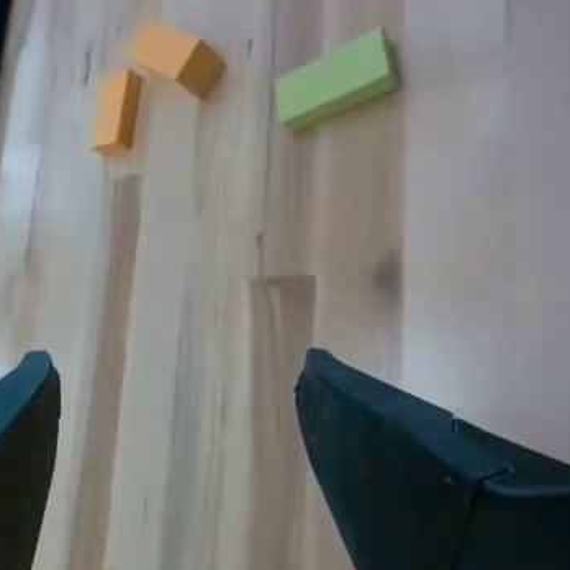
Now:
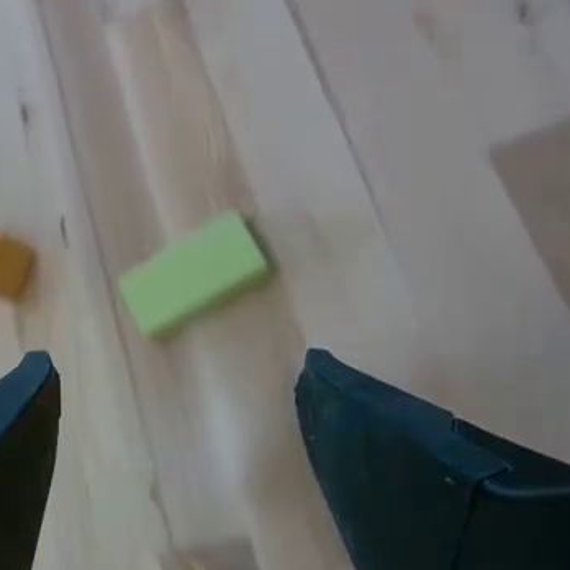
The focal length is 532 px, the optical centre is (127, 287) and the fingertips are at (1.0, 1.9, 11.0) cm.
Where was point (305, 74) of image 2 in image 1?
out of view
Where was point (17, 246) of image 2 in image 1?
[210, 52]
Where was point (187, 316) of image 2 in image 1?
[318, 114]
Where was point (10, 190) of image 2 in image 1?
[218, 12]
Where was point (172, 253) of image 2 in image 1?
[323, 60]
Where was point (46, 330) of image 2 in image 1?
[218, 120]
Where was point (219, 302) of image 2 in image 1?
[347, 104]
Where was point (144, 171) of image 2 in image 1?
out of view
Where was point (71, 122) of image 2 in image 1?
out of view
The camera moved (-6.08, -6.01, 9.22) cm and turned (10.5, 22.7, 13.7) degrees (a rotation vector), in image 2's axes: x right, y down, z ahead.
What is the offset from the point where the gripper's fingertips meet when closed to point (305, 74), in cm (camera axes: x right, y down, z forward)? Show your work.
Same point in image 1: out of view, so can't triangulate
Depth by eye ≈ 23.7 cm
Right of the camera = (x − centre x) × depth ÷ focal length = (305 − 127) × 23.7 ÷ 532 = 7.9 cm
Down from the camera = (y − centre y) × depth ÷ focal length = (74 − 287) × 23.7 ÷ 532 = -9.5 cm
Offset = (right, down, depth) − fingertips = (7.9, -9.5, 23.7) − (1.0, 1.9, 11.0) = (6.9, -11.4, 12.7) cm
Between the fingers? no
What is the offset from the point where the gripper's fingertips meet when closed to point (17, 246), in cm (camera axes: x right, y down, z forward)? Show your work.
Same point in image 1: (210, 52)
Lens distortion: small
With the camera's turn undone = (210, 52) rotated by (-10.5, -22.7, -13.7) degrees = (-47, 168)
Parallax in y = 168 − 246 = -78 px
Pixels from centre = 168 − 287 = -119 px
Depth = (focal length × move down − pixels from centre × move ahead) ÷ parallax = (532 × (-6.01) − (-119) × 9.22) ÷ (-78) = (-3197.32 − (-1097.18)) ÷ (-78) = -2100.14 ÷ (-78) = 26.9 cm
Right of the camera = (x − centre x) × depth ÷ focal length = (17 − 127) × 26.9 ÷ 532 = -5.6 cm
Down from the camera = (y − centre y) × depth ÷ focal length = (246 − 287) × 26.9 ÷ 532 = -2.1 cm
Offset = (right, down, depth) − fingertips = (-5.6, -2.1, 26.9) − (1.0, 1.9, 11.0) = (-6.6, -4.0, 15.9) cm
Between the fingers? no
